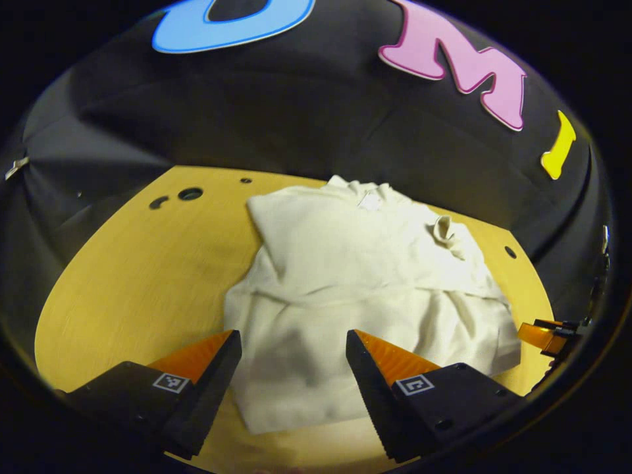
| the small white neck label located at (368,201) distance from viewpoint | 42cm |
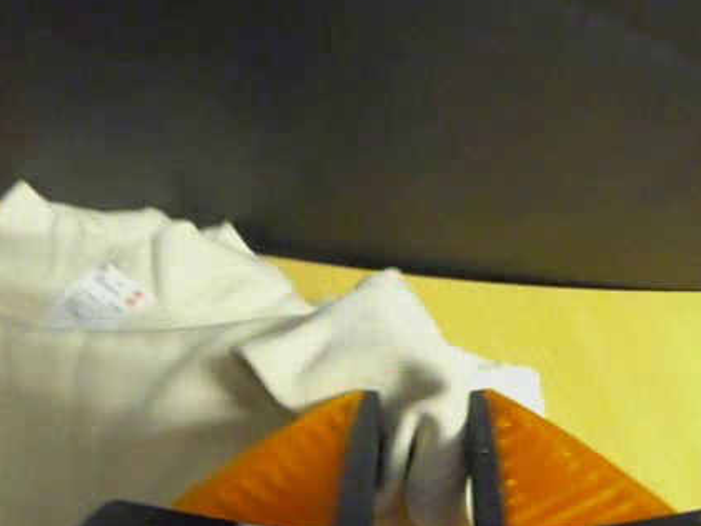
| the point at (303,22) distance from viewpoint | 18cm |
